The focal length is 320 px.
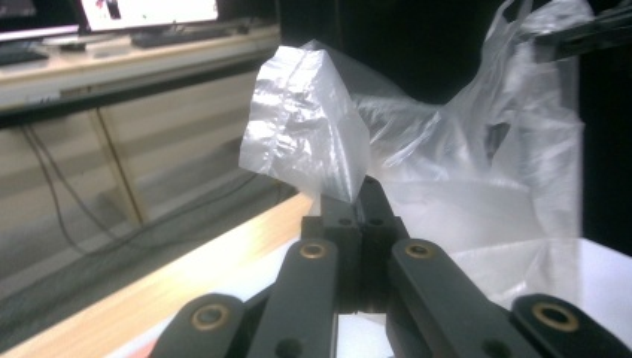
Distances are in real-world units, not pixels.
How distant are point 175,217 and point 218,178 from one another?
35.7 centimetres

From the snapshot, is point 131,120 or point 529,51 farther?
point 131,120

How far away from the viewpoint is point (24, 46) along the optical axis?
124.7 centimetres

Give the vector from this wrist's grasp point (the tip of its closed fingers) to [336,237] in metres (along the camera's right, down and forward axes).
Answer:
(-0.005, 0.007, -0.032)

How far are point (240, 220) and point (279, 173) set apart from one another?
151.9cm

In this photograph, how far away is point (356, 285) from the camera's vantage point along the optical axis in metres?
0.082

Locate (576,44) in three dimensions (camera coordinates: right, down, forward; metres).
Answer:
(0.212, -0.111, 0.262)

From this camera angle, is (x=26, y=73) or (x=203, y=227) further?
(x=203, y=227)

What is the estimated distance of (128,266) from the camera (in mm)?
1321

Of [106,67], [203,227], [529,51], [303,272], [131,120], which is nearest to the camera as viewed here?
[303,272]

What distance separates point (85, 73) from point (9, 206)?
0.528 metres

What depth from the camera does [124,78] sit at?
3.963 feet

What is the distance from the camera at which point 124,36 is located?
4.812 ft

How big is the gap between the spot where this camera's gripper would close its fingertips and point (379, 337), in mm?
302

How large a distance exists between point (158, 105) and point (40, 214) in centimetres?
59.3

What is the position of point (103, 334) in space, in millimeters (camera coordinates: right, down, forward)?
(-250, 183, 377)

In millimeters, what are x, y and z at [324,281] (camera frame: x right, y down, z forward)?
(2, 20, 63)

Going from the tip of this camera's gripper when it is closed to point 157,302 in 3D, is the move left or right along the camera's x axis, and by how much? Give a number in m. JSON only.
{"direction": "left", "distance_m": 0.215}

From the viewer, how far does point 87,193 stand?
4.202 feet

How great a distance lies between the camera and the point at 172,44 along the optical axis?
139.4 cm

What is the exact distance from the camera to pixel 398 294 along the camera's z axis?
0.240 feet

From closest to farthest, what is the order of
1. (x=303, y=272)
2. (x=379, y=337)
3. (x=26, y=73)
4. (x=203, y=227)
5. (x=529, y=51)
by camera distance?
(x=303, y=272) → (x=529, y=51) → (x=379, y=337) → (x=26, y=73) → (x=203, y=227)

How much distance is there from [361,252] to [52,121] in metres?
1.397

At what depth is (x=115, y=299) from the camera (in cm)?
42.0

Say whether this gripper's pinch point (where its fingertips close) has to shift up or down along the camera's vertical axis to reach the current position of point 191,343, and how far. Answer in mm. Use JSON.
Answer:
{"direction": "down", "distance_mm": 19}

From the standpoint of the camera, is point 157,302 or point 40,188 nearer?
point 157,302

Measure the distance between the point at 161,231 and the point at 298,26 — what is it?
110.7 cm
